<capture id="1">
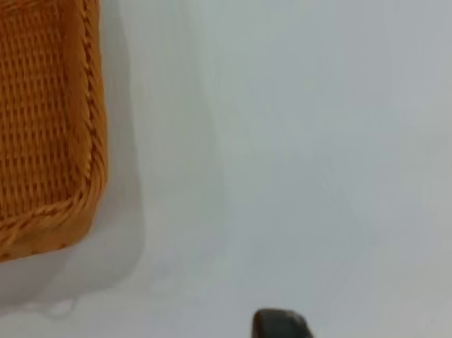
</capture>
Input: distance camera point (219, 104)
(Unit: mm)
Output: It's 543 mm away.
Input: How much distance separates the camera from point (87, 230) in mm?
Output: Around 495 mm.
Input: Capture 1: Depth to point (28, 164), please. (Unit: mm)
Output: Roughly 536 mm.
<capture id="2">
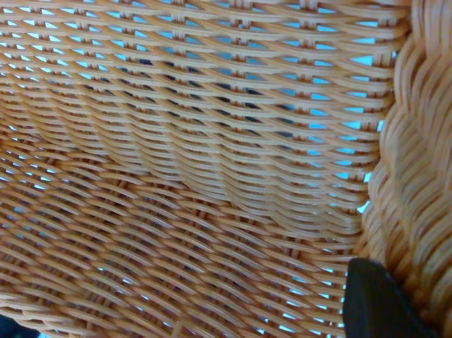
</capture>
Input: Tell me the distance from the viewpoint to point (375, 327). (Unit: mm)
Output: It's roughly 89 mm from the lens.
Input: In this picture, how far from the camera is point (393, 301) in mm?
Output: 96 mm, roughly.
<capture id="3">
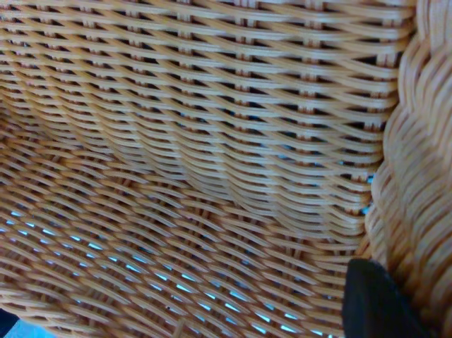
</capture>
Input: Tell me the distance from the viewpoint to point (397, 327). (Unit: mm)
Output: That's 89 mm.
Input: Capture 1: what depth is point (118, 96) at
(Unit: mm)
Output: It's about 551 mm away.
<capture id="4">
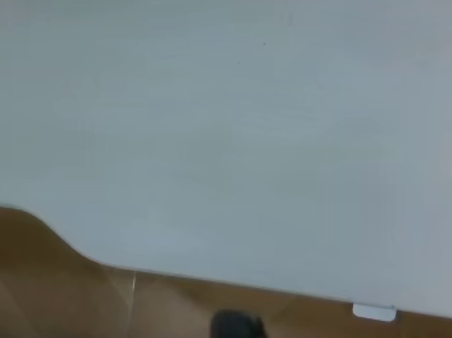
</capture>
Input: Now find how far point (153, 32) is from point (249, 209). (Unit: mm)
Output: Roughly 109 mm.
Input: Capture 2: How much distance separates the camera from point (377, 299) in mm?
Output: Somewhere near 98 mm.
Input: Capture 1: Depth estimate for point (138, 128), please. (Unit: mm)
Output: Around 538 mm.
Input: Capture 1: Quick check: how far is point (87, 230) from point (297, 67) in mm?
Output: About 181 mm apart.
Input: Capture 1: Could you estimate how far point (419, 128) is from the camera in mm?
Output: Roughly 526 mm.
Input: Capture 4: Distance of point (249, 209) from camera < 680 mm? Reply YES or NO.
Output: YES
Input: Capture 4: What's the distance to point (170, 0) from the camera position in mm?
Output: Point (170, 0) sits about 432 mm away.
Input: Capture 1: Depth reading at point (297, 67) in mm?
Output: Somewhere near 552 mm.
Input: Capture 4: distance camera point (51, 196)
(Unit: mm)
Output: Depth: 427 mm.
